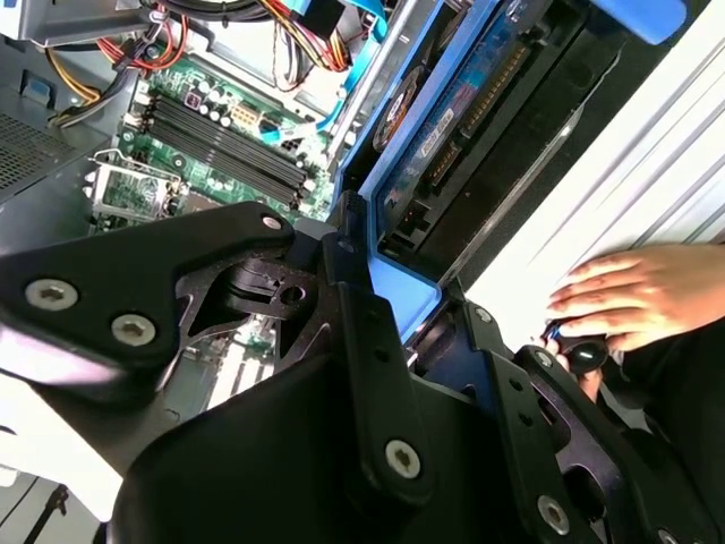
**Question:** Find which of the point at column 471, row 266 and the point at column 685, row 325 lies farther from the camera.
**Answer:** The point at column 685, row 325.

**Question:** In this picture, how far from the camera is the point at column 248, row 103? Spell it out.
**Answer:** Fourteen inches.

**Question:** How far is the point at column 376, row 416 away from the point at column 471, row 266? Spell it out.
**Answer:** Seven inches.

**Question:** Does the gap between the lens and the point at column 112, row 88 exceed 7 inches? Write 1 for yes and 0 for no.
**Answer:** 1

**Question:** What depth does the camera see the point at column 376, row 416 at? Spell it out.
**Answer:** Three inches.

